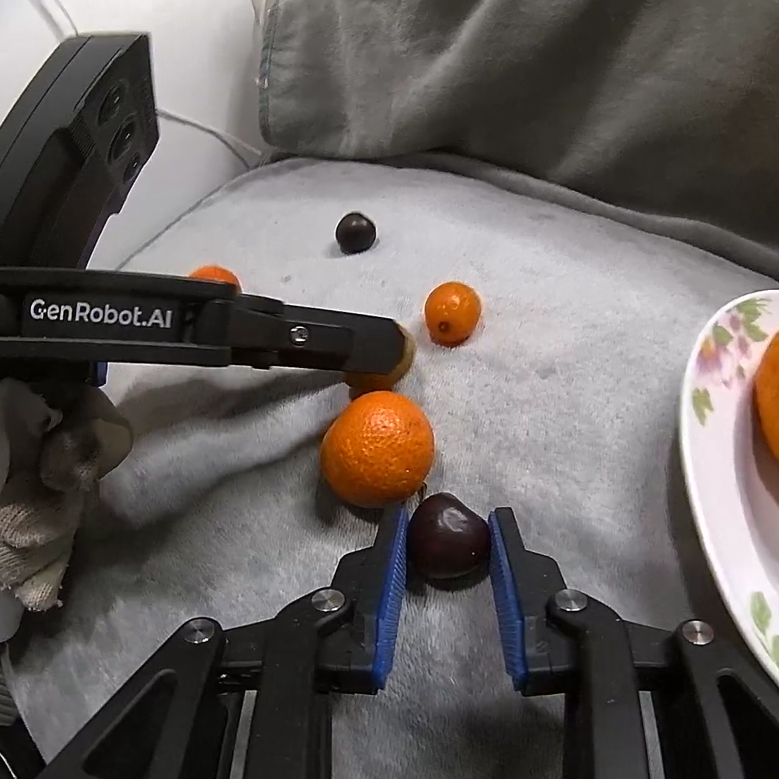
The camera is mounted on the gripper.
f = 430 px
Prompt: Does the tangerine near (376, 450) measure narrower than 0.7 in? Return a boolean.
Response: false

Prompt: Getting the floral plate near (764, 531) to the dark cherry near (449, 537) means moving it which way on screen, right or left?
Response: left

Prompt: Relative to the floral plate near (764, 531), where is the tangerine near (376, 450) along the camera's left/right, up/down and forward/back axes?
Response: left 4.9 in, then up 1.1 in, then forward 0.5 in

